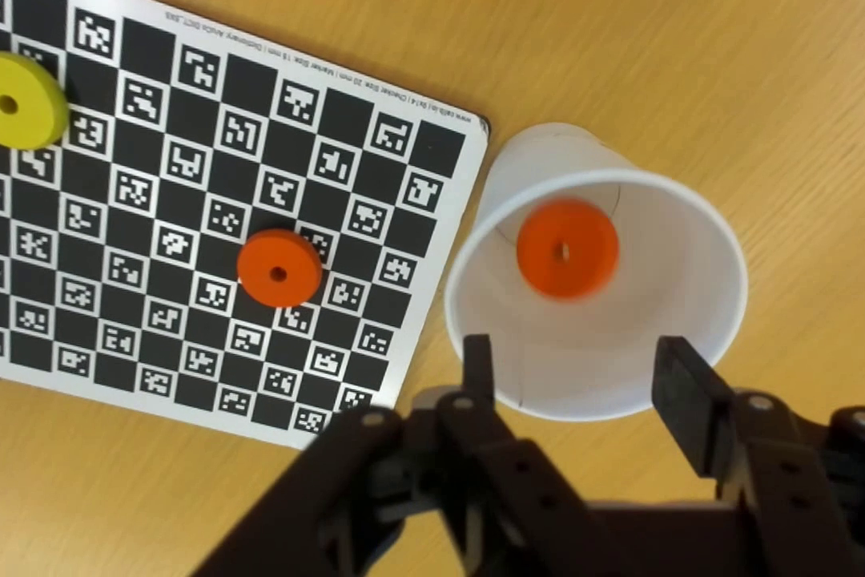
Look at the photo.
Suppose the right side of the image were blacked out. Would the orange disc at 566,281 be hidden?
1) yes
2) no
1
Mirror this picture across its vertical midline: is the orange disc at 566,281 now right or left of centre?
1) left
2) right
1
